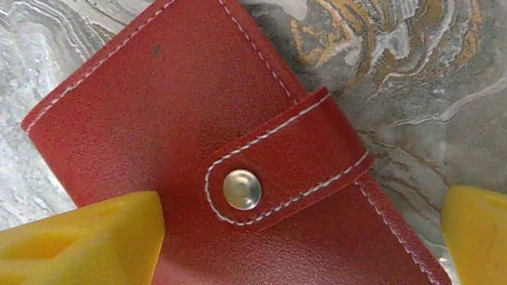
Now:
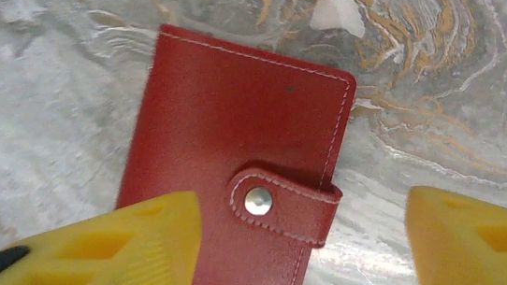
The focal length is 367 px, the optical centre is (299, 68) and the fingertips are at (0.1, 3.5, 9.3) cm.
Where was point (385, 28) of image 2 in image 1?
[337, 10]
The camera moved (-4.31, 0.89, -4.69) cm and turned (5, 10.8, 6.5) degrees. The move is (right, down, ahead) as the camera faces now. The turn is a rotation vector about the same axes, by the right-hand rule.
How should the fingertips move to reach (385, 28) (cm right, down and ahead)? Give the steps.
Same point in image 1: (337, 10)
Lens distortion: small
With the camera's turn undone = (337, 10) rotated by (-5, -10.8, -6.5) degrees = (263, 43)
Shift in x = 263 - 385 = -122 px
Pixels from centre = 263 - 299 = -36 px
Depth = (focal length * move right - pixels from centre * move ahead) / shift = (367 * (-4.31) - (-36) * (-4.69)) / (-122) = (-1581.77 - 168.84) / (-122) = -1750.61 / (-122) = 14.3 cm
Right of the camera = (x - centre x) * depth / focal length = (385 - 299) * 14.3 / 367 = 3.4 cm
Down from the camera = (y - centre y) * depth / focal length = (28 - 68) * 14.3 / 367 = -1.6 cm
From the fingertips = (right, down, depth) - fingertips = (3.4, -1.6, 14.3) - (0.1, 3.5, 9.3) = (3.3, -5.1, 5.0) cm
Between the fingers? no
